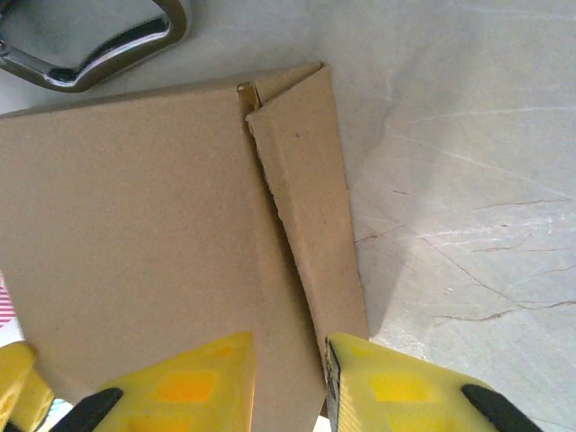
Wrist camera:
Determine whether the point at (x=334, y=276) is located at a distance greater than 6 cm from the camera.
yes
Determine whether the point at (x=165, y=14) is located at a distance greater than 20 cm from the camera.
no
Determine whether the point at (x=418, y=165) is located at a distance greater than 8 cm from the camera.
yes
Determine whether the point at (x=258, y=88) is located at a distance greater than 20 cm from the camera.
no
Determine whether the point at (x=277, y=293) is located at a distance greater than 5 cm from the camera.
yes
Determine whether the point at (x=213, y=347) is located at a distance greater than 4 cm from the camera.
yes
